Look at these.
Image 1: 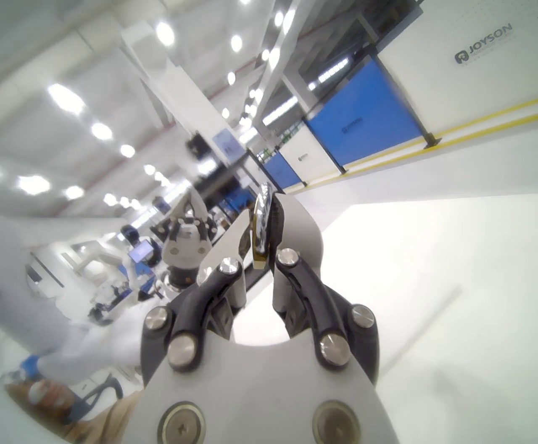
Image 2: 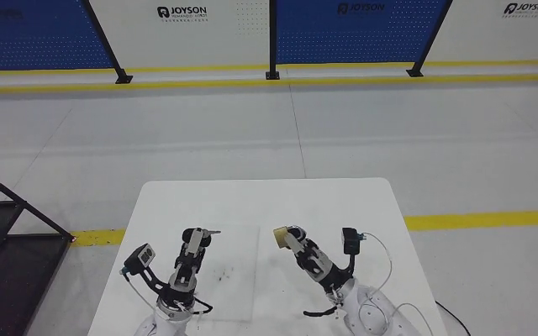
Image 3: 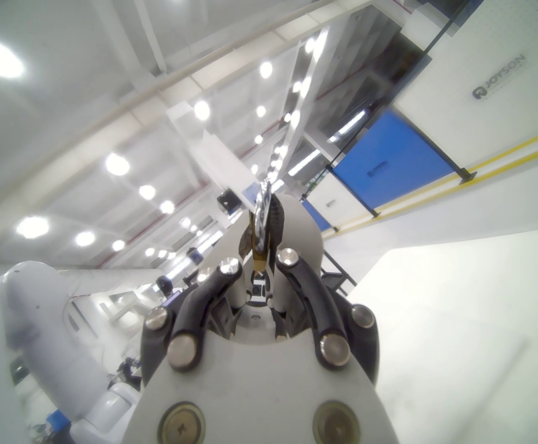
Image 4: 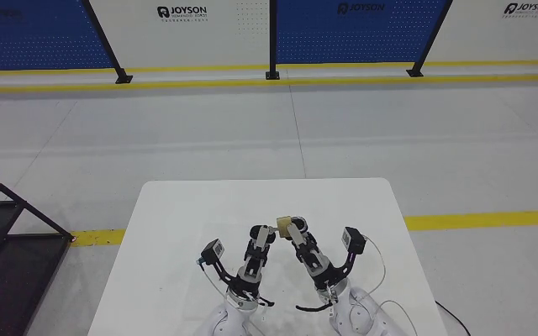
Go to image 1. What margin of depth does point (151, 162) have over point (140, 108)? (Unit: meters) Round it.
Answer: 1.3 metres
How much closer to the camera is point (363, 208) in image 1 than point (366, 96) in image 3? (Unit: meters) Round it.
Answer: 4.2 metres
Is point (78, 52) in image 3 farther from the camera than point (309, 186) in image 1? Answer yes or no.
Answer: no
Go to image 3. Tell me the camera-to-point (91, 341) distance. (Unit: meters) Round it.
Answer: 3.2 metres
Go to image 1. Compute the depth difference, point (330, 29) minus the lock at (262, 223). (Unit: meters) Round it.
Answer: 4.0 metres
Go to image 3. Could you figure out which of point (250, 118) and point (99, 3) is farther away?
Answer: point (250, 118)
